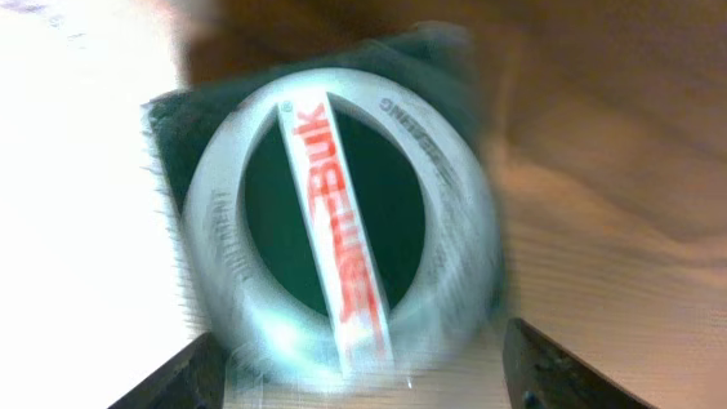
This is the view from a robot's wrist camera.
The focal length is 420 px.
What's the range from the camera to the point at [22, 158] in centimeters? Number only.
9.6
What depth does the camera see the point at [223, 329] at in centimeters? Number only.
8.2
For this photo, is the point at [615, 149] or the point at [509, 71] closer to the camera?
point at [509, 71]
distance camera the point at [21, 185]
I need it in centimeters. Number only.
10.0
